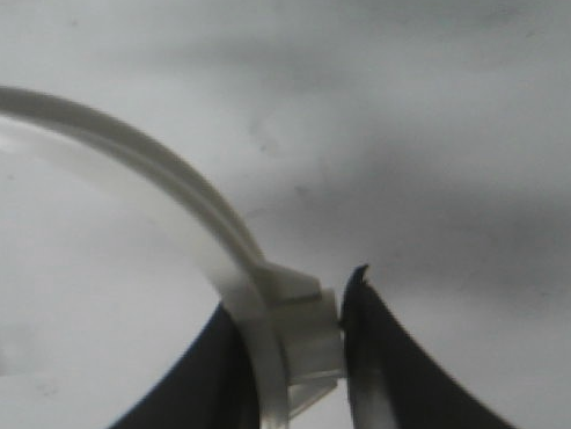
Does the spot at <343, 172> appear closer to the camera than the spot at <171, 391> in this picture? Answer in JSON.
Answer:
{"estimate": false}
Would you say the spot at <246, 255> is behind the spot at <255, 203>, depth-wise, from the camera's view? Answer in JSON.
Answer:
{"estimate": false}
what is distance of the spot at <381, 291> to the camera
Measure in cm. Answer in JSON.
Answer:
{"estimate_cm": 21.8}
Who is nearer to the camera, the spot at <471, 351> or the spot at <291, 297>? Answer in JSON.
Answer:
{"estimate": "spot at <291, 297>"}
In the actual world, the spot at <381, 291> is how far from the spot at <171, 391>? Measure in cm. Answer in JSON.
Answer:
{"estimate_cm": 14.8}
